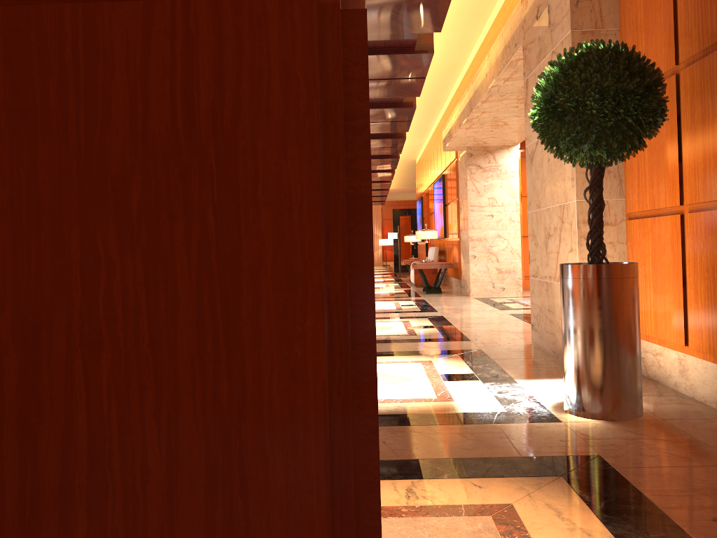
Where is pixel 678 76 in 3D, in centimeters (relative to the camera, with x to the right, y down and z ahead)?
(185, -96, 357)

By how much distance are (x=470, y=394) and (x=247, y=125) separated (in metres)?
3.44

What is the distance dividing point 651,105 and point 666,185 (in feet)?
2.67

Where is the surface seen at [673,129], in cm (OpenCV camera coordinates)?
(182, -66, 358)

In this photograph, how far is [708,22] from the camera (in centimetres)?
319

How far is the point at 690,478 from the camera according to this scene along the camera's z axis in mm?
2327

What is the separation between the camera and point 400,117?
36.8 feet

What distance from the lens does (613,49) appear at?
3134mm

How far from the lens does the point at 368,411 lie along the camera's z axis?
1.97ft

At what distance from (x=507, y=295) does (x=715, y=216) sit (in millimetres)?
8207

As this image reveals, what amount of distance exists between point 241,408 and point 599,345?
114 inches

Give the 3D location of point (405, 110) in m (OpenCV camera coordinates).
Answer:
(0.81, -2.30, 10.67)

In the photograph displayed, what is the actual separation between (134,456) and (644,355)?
13.7 ft

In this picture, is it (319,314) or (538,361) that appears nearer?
(319,314)

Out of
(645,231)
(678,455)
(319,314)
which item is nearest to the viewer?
(319,314)

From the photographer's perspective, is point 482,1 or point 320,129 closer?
point 320,129

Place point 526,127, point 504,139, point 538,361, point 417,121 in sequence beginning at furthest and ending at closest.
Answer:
point 417,121 > point 504,139 > point 526,127 > point 538,361

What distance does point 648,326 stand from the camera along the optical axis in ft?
13.1

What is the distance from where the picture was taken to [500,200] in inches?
444

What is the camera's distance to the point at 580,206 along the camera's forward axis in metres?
4.34

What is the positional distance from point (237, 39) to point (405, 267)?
23.9 meters

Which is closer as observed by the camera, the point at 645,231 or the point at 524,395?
the point at 524,395

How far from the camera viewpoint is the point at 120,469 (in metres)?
0.57
